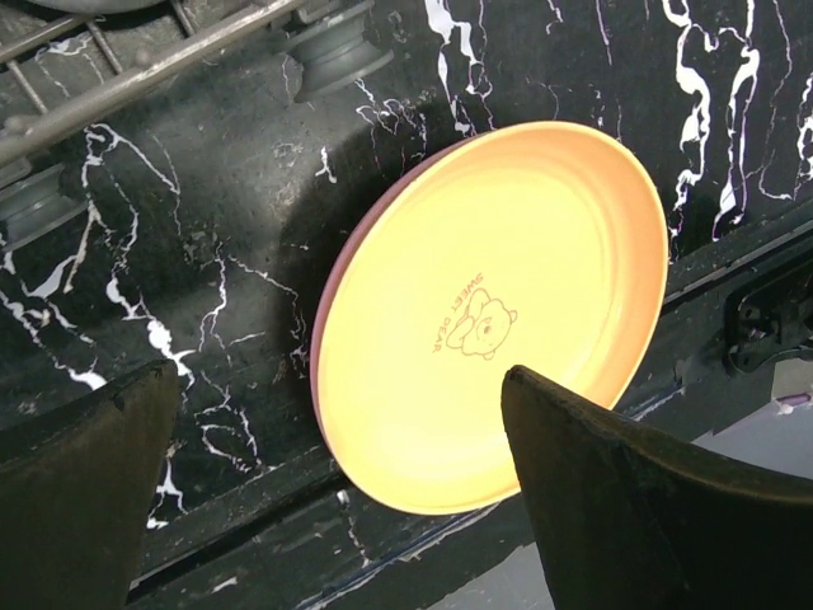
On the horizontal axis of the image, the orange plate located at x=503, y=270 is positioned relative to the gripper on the right.
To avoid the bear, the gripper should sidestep left.
